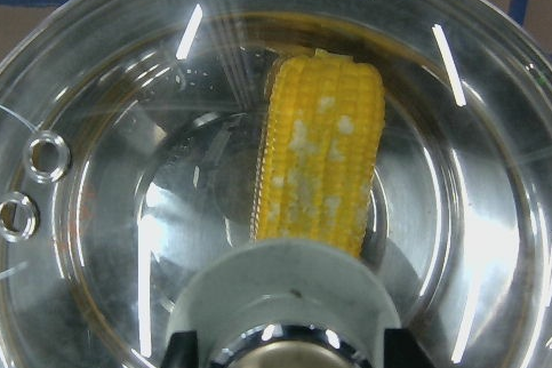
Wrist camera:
Input: Can you tell me how I should move the hand, sideways, vertically and forward or back, to get to the lid?
Output: left: 8.5 cm, up: 4.5 cm, forward: 9.3 cm
Input: how far forward along the gripper's axis is the corn relative to the finger tips
Output: 6.5 cm
Input: Tell me if the tool tip is pointed at the corn with no more than 3.2 cm of miss.
Output: no
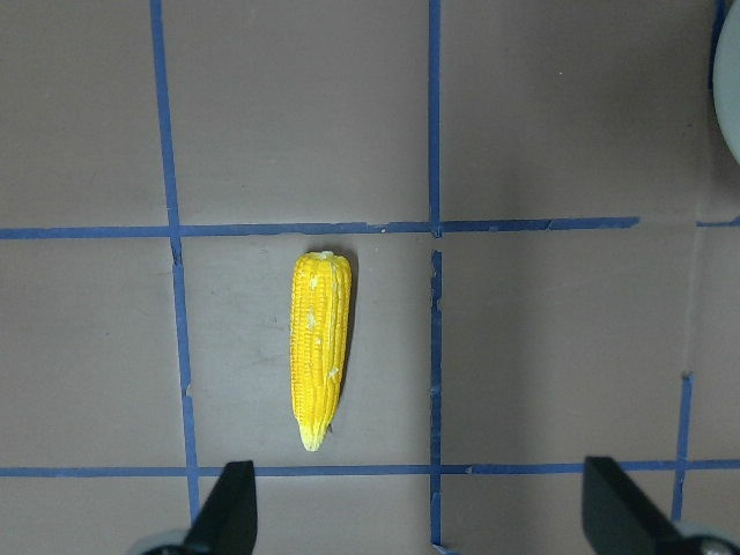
Input: Can you tell me how I should move the hand, sideways, vertically and forward or back, to get to the corn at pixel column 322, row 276?
Output: left: 5.7 cm, up: 2.7 cm, forward: 30.5 cm
